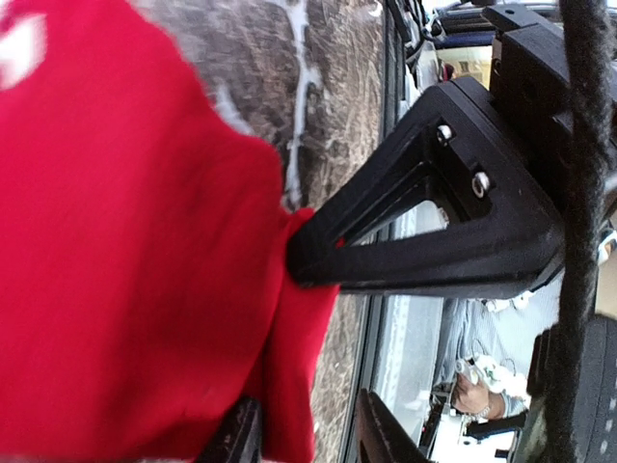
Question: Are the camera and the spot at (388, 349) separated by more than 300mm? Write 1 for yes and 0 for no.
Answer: 0

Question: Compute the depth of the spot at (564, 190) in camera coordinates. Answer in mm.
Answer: 66mm

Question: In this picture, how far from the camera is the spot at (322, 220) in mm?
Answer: 103mm

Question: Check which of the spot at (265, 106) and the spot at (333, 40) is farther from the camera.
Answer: The spot at (333, 40)

